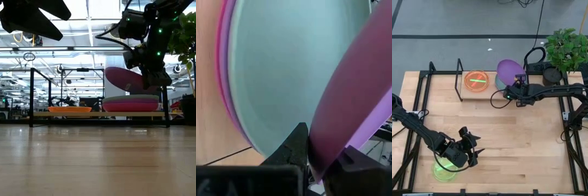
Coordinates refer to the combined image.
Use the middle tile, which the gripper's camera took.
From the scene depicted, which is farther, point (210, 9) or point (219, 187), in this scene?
point (210, 9)

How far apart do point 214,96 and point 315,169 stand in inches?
3.75

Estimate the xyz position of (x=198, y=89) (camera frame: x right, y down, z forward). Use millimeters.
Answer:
(-69, -6, 126)

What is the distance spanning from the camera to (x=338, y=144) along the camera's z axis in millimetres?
67

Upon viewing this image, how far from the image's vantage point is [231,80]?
0.110 meters

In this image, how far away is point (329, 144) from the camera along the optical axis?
71mm

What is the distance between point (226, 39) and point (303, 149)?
0.253 feet

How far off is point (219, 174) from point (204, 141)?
119 millimetres

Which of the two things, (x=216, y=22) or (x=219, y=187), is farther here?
(x=216, y=22)

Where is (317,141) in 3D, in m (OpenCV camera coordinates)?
(0.010, 0.019, 0.078)

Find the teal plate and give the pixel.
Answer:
(279, 71)

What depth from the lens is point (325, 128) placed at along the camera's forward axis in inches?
2.94

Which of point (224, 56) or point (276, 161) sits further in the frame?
point (224, 56)

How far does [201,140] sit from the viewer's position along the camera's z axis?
0.448ft

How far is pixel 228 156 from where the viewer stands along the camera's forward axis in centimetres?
15.9

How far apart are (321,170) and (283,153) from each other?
0.071ft

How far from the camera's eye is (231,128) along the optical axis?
6.02 inches

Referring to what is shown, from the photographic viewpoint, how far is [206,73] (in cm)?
12.6
